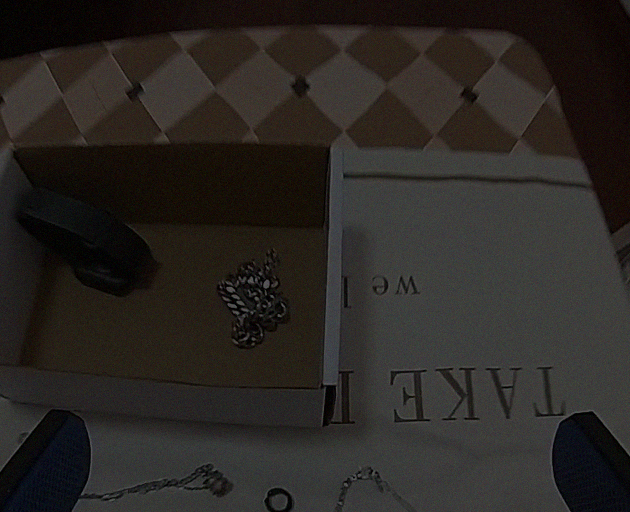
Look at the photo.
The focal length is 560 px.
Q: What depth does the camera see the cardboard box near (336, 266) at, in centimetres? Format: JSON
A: {"estimate_cm": 23.5}
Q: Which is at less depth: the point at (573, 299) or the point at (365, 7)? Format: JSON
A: {"estimate": "point at (573, 299)"}
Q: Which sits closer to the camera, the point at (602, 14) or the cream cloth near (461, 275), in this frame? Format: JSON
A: {"estimate": "cream cloth near (461, 275)"}
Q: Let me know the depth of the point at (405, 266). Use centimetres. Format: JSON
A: {"estimate_cm": 31.3}
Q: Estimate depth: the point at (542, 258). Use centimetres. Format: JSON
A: {"estimate_cm": 31.7}
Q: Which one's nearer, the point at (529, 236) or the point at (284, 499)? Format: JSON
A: {"estimate": "point at (284, 499)"}
